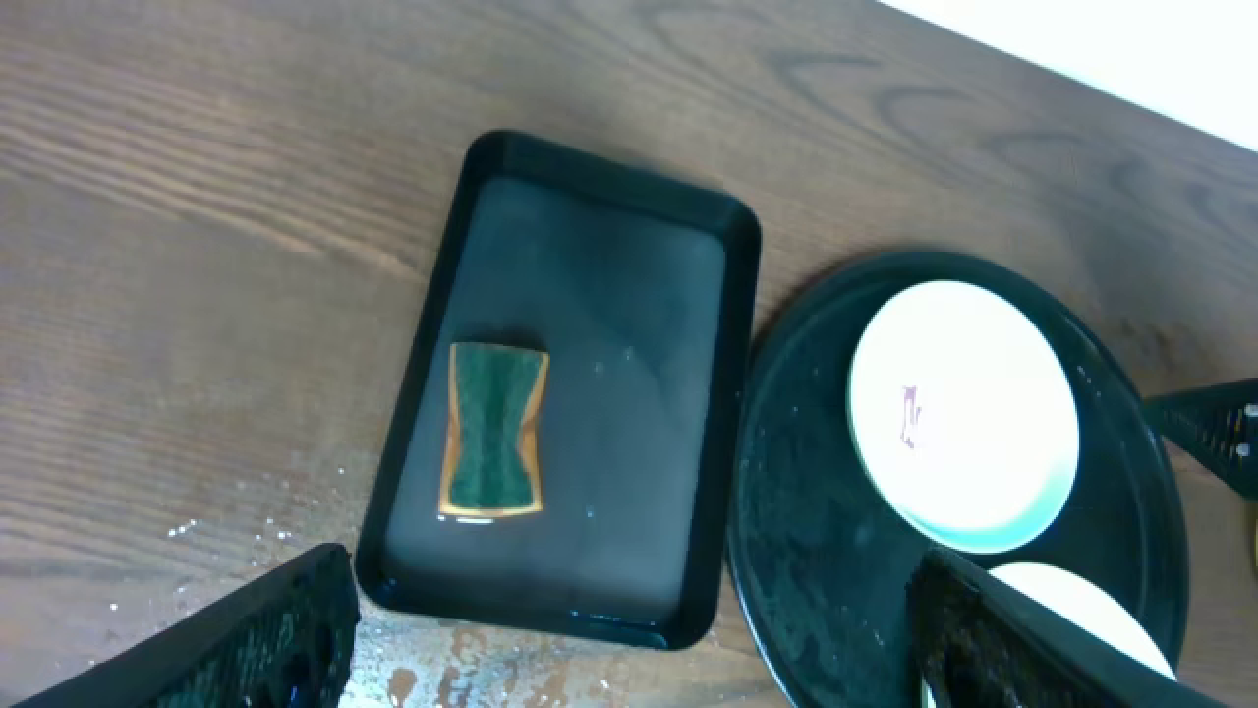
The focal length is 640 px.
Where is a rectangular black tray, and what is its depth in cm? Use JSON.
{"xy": [590, 295], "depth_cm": 40.8}
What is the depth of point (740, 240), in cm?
43.4
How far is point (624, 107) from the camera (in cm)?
44.9
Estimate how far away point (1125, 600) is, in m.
0.450
